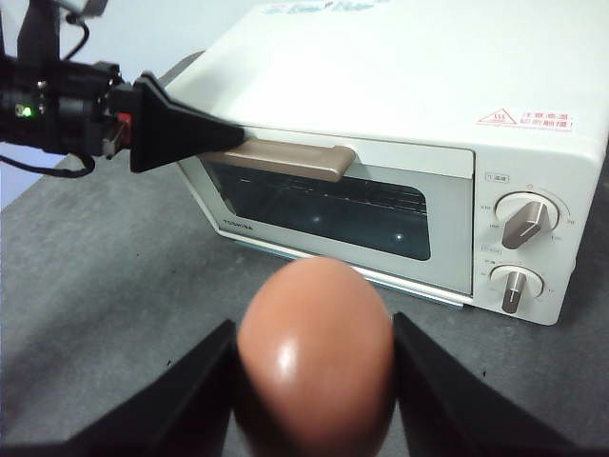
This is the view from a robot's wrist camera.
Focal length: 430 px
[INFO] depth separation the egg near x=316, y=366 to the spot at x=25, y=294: 48 cm
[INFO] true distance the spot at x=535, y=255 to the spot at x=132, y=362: 40 cm
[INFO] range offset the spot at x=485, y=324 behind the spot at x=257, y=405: 29 cm
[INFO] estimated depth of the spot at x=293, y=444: 9 cm
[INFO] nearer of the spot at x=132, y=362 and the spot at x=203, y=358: the spot at x=203, y=358
